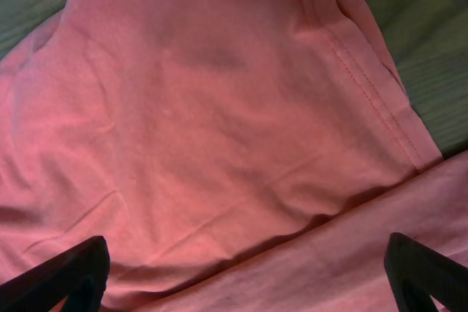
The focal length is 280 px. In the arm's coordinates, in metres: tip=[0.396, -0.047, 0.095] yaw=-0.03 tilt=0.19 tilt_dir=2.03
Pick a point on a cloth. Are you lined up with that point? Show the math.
Cloth: at (198, 130)
Going straight down, the gripper lands at: (258, 166)
Gap right in the image ≈ -0.043 m
Gap up in the image ≈ 0.024 m
Image right, in the arm's axes = (cos(yaw), sin(yaw)) = (cos(-0.03), sin(-0.03)) = (1.000, -0.030)
Image up, in the arm's axes = (-sin(yaw), cos(yaw)) = (0.030, 1.000)
Move = gap right × image right + gap up × image up = -0.043 × (1.000, -0.030) + 0.024 × (0.030, 1.000) = (-0.042, 0.025) m
Goal = tip + move = (0.396, -0.047) + (-0.042, 0.025) = (0.354, -0.022) m
Distance to move = √((-0.042)² + 0.025²) = 0.049 m
Lined up (within 0.02 m)? 0.049 ≥ 0.02, so no
